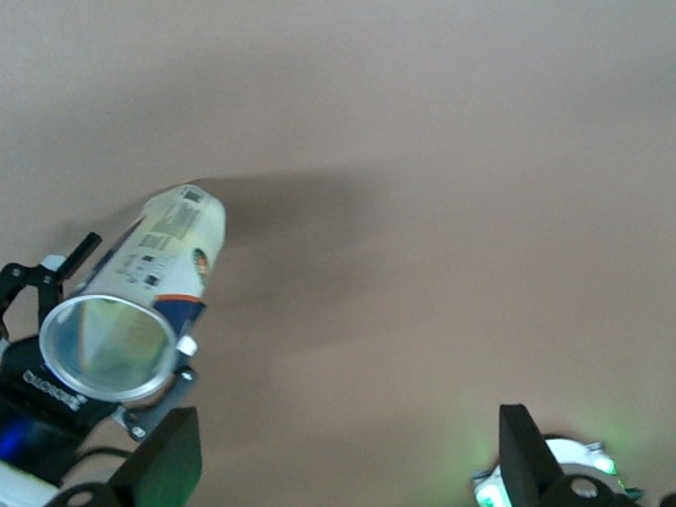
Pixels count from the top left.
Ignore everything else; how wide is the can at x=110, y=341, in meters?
0.073 m.
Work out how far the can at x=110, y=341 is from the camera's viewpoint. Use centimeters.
34.5 cm.
